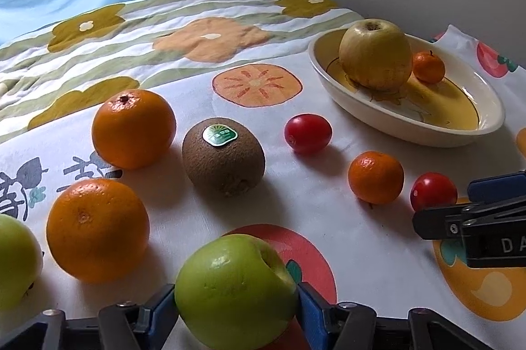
### Which sits in front relative to the camera, the kiwi or the green apple?
The green apple is nearer the lens.

### How far is the mandarin from me, looking through this camera?
Somewhere near 19.4cm.

### need width of the kiwi
Probably around 4.9cm.

### Would the green apple make it through a 2.7cm-wide passage? Answer yes or no.
no

